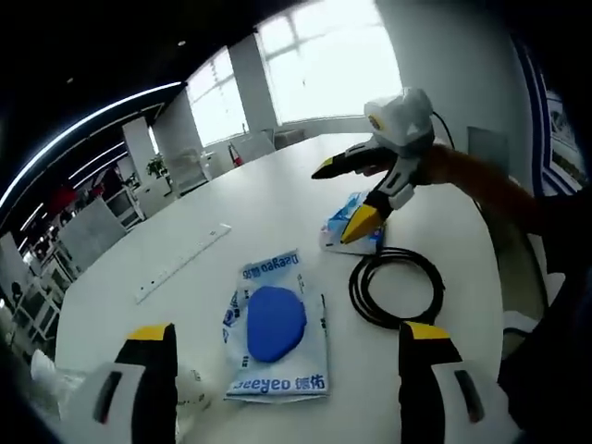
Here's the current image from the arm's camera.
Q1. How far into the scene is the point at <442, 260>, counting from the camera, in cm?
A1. That's 24.3 centimeters.

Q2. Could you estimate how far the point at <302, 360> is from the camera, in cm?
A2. Somewhere near 17.1 centimeters.

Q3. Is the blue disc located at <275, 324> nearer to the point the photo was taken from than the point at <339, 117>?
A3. yep

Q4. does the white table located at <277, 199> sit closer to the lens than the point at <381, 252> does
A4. nope

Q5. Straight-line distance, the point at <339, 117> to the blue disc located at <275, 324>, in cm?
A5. My estimate is 242.4 centimeters.

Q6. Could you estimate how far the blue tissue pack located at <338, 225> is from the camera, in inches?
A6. Its depth is about 11.6 inches.

